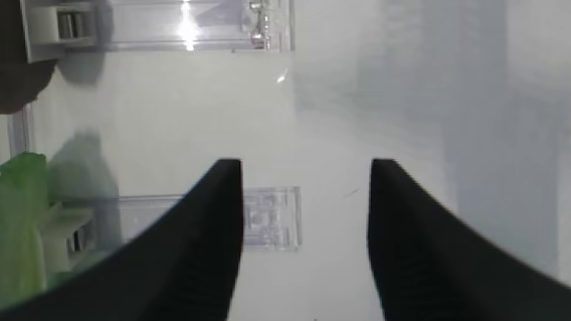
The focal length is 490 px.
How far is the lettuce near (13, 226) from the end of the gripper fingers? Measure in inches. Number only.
7.8
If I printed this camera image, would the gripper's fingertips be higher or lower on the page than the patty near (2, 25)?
lower
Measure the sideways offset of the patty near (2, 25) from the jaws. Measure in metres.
left by 0.146
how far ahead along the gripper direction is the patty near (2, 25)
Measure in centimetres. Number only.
13.1
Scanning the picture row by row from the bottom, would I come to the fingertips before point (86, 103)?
yes
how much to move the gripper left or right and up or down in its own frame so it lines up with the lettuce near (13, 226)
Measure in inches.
left by 5.7, down by 3.4
